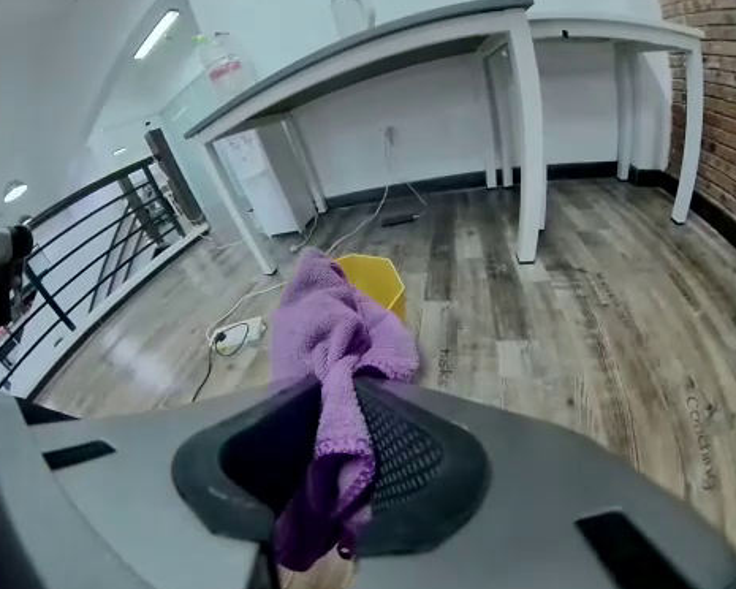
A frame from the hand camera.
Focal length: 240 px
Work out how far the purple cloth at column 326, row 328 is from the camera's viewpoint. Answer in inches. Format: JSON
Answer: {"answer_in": 4.8}
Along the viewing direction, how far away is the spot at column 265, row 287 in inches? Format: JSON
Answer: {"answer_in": 42.2}
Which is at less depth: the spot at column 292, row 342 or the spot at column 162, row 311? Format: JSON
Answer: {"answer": "spot at column 292, row 342"}
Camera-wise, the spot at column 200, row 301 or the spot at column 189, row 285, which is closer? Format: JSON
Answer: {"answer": "spot at column 200, row 301"}
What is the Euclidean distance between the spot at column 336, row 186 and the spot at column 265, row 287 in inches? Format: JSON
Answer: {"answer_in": 34.4}
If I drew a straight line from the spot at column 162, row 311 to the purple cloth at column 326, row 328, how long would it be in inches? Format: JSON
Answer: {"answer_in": 63.6}
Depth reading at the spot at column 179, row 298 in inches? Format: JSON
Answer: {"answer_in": 48.3}
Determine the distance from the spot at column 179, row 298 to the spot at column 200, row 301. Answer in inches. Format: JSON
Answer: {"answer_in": 10.5}
